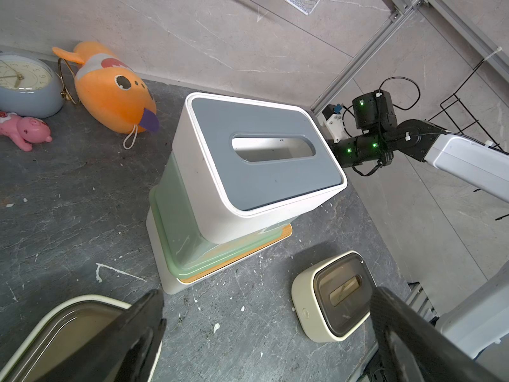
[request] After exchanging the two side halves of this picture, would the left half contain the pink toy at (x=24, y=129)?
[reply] No
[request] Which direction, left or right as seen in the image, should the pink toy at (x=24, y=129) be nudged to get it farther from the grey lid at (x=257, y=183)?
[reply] Left
